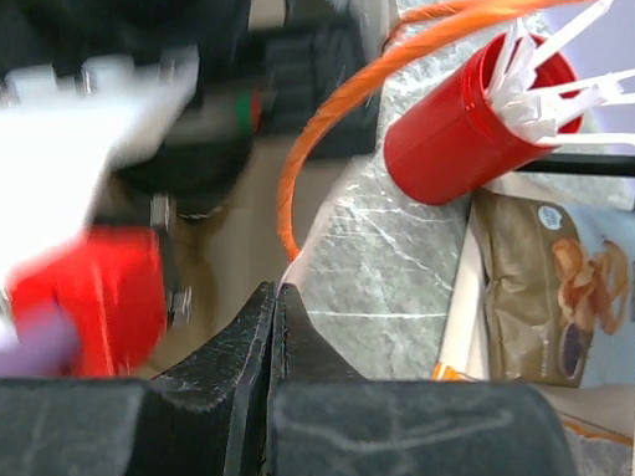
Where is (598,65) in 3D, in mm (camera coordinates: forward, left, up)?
(638, -361, 222)

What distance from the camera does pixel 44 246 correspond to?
8.4 cm

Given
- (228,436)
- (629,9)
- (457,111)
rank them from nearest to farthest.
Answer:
(228,436), (457,111), (629,9)

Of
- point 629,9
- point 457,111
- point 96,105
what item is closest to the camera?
point 96,105

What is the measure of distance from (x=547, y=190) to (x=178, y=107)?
1.763 ft

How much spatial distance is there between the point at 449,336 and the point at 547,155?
21.8 cm

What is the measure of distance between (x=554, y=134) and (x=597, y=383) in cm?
25.7

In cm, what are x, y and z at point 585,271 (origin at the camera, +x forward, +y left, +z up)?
(48.3, -26.0, -3.2)

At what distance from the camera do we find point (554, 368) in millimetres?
457

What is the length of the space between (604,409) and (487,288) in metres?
0.17

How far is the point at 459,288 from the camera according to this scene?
49.9 centimetres

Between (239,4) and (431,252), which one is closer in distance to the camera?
(239,4)

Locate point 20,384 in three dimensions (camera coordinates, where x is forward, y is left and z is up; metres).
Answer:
(0.033, 0.021, -0.010)

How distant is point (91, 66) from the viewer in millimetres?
121

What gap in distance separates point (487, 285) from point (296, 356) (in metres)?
0.43

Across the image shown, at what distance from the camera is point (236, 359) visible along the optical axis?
0.286 ft

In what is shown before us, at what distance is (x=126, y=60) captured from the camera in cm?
12.2

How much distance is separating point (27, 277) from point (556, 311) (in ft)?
1.55

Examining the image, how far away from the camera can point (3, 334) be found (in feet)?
0.27

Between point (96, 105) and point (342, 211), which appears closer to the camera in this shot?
point (96, 105)

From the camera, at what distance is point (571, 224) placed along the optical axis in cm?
49.6

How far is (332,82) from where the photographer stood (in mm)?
133

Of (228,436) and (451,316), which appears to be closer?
(228,436)
